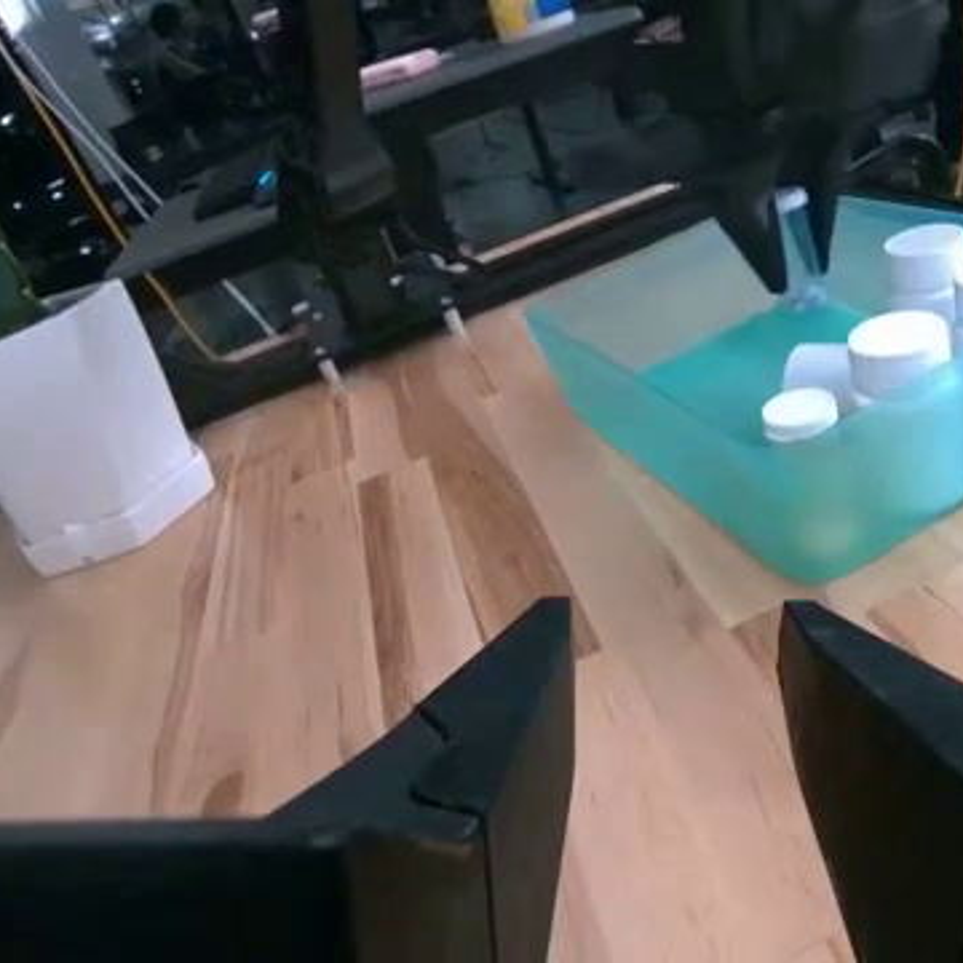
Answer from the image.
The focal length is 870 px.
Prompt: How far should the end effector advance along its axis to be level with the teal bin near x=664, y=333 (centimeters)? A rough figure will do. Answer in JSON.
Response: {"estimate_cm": 44}

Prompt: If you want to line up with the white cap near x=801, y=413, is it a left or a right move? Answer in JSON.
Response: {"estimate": "right"}

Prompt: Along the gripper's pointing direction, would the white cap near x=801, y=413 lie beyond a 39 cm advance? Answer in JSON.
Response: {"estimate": false}

